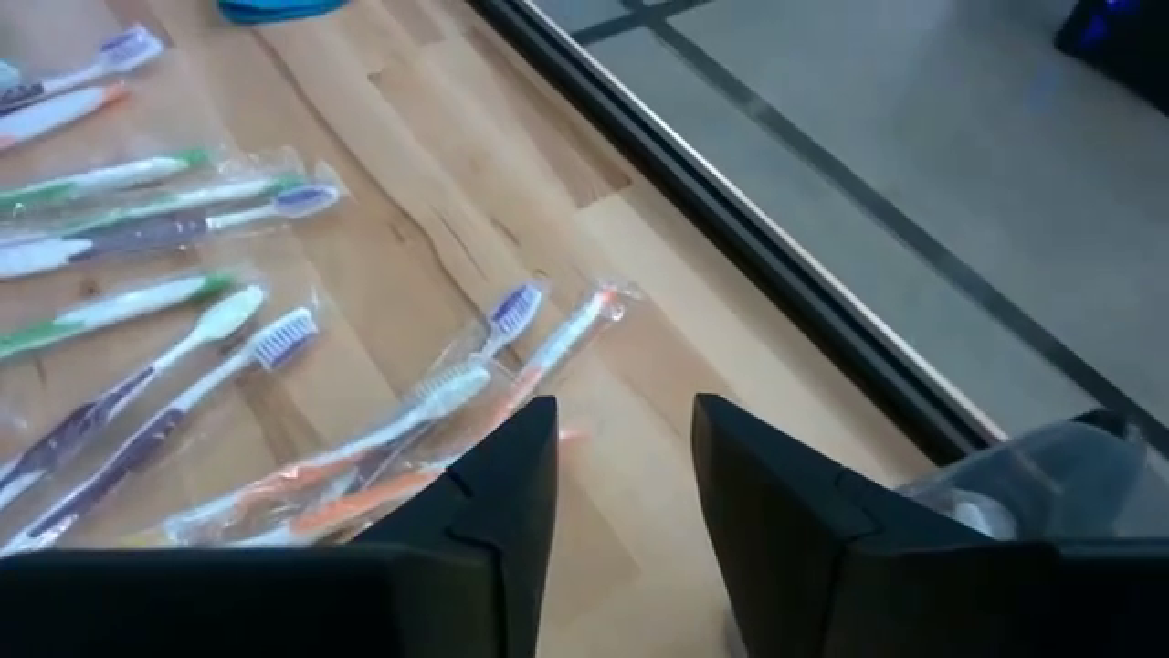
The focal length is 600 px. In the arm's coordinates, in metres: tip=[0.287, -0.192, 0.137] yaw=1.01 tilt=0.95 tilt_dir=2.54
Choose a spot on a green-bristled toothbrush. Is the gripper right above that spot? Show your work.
Green-bristled toothbrush: at (139, 302)
Spot straight below the gripper: (590, 584)
Gap right in the picture ≈ -0.207 m
Gap up in the picture ≈ 0.114 m
Picture right, in the arm's axes = (cos(yaw), sin(yaw)) = (cos(1.01), sin(1.01)) = (0.532, 0.847)
Picture up, in the arm's axes = (-sin(yaw), cos(yaw)) = (-0.847, 0.532)
Move = gap right * picture right + gap up * picture up = -0.207 * (0.532, 0.847) + 0.114 * (-0.847, 0.532) = (-0.207, -0.115) m
Target = tip + move = (0.287, -0.192) + (-0.207, -0.115) = (0.080, -0.307) m
Distance to move = sqrt((-0.207)^2 + (-0.115)^2) = 0.237 m
Lined up (within 0.02 m)? 0.237 >= 0.02, so no
